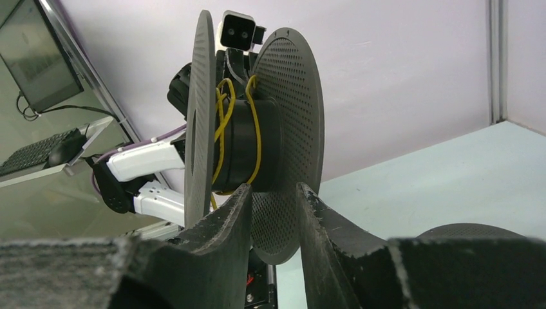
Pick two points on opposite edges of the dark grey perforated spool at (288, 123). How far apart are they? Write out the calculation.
True size ≈ 16.4 cm
Edge pixels: (287, 259), (289, 29)
Apparent size = √((289 − 287)² + (259 − 29)²) = 230 px
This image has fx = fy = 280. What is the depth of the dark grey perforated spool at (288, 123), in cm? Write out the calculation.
Distance from the camera = focal length × true size ÷ apparent size = 280 × 16.4 ÷ 230 = 20.0 cm
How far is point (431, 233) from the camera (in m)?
0.468
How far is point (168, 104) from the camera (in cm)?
78.6
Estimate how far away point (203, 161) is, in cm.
15.2
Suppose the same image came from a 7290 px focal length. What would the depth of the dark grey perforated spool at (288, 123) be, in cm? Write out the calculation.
Distance from the camera = focal length × true size ÷ apparent size = 7290 × 16.4 ÷ 230 = 519.8 cm
